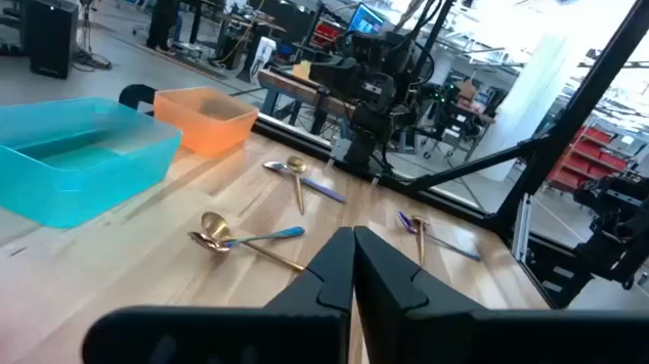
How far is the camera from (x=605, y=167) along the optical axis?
3.94 metres

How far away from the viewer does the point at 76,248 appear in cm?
28.7

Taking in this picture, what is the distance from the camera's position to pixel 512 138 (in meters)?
4.69

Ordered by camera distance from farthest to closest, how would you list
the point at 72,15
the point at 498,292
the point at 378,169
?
the point at 72,15, the point at 378,169, the point at 498,292

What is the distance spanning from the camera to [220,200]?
0.45 metres

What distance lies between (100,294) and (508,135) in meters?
5.30

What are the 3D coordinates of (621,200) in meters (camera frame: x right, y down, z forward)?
(0.639, 0.041, 0.703)

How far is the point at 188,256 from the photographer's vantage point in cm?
33.2

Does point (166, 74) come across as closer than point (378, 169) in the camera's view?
No

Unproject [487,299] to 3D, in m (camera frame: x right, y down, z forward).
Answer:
(0.237, 0.170, 0.476)

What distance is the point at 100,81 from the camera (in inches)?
124.64

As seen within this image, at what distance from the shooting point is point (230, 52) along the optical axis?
474.9cm

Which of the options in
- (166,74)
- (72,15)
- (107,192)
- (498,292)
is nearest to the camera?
(107,192)

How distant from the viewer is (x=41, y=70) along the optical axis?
113.76 inches

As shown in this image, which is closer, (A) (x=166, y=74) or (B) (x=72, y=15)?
(B) (x=72, y=15)

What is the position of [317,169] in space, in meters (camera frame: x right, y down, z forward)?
(-0.014, -0.027, 0.702)

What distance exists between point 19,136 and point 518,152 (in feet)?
2.65

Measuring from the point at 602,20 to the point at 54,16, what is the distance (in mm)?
5800

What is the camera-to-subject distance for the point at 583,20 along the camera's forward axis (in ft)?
13.38

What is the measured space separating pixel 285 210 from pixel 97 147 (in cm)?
26.6

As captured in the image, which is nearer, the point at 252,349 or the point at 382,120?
the point at 252,349

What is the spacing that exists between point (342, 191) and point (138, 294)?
1.386 feet

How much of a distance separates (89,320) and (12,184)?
5.85 inches
